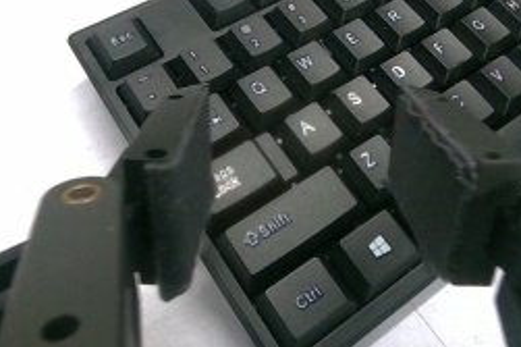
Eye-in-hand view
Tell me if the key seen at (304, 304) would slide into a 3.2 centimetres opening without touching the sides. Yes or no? Yes.
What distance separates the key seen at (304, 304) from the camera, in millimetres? 114 millimetres.
